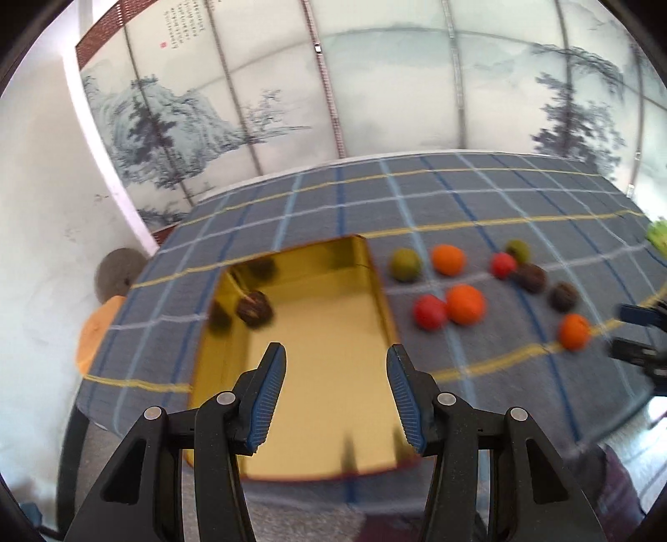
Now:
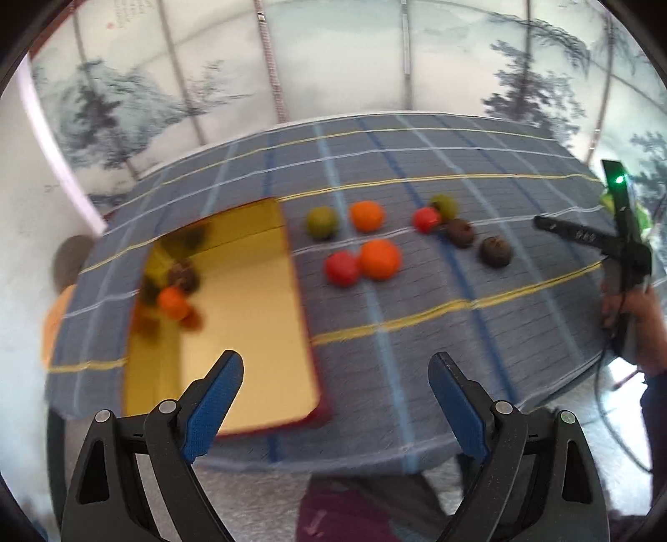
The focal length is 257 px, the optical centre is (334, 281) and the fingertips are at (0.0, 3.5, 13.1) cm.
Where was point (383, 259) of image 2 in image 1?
[470, 305]
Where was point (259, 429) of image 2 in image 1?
[341, 475]
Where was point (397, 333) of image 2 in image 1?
[480, 377]
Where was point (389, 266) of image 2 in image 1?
[476, 312]
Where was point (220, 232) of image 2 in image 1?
[299, 265]
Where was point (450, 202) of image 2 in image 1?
[522, 248]
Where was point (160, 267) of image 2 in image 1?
[230, 295]
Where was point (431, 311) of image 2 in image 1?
[510, 355]
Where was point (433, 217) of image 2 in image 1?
[509, 263]
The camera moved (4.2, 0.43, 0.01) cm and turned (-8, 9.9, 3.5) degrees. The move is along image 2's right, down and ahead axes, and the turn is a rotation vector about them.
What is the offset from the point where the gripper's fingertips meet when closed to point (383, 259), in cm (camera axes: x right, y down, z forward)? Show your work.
Same point in image 1: (470, 305)
Lens distortion: too large to triangulate
Depth by eye ~ 22.8 cm
Right of the camera ~ 4.5 cm
Down from the camera ~ -2.0 cm
Offset = (right, down, depth) - fingertips = (4.5, -2.0, 22.8) - (0.0, 3.5, 13.1) = (4.5, -5.5, 9.7) cm
Is that point where the fingertips would close? no
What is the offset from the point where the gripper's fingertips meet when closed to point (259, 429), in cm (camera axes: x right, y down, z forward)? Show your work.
Same point in image 1: (341, 475)
Lens distortion: too large to triangulate
Depth by eye ~ 13.6 cm
Right of the camera ~ -4.7 cm
Down from the camera ~ 9.2 cm
Offset = (right, down, depth) - fingertips = (-4.7, 9.2, 13.6) - (0.0, 3.5, 13.1) = (-4.7, 5.7, 0.5) cm
Is that point where the fingertips would close? no
